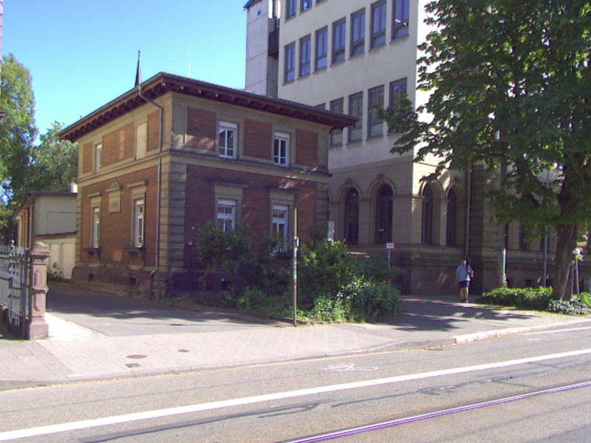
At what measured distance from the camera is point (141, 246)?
19.7 meters

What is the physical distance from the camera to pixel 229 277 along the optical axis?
56.5 ft

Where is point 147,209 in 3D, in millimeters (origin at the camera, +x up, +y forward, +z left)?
(448, 19554, 5479)

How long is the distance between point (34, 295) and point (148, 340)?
7.32 ft

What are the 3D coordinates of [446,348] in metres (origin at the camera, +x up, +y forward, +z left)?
(-2.43, 11.21, -2.93)

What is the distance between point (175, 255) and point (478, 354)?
1127cm

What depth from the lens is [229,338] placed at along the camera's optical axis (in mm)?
10602

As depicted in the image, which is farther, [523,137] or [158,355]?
[523,137]

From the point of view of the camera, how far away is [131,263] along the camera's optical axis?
20369 millimetres

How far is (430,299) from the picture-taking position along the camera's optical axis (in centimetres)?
2256

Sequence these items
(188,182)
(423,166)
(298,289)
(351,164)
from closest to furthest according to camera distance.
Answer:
(298,289) < (188,182) < (423,166) < (351,164)

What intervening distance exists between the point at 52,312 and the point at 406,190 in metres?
19.4

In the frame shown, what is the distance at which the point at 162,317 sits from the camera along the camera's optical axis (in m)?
12.8

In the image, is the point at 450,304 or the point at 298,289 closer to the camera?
the point at 298,289

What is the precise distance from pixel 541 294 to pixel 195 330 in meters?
16.3

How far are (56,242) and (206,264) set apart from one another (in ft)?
46.6

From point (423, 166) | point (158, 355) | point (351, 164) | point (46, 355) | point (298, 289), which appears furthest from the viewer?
point (351, 164)

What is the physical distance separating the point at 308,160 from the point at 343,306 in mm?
9670

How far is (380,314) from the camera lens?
15630mm

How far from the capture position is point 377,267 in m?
18.1

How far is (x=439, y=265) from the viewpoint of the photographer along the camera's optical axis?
28605mm

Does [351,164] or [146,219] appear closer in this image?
[146,219]

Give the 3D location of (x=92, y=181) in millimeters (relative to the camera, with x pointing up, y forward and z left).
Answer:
(1801, 23901, 9264)
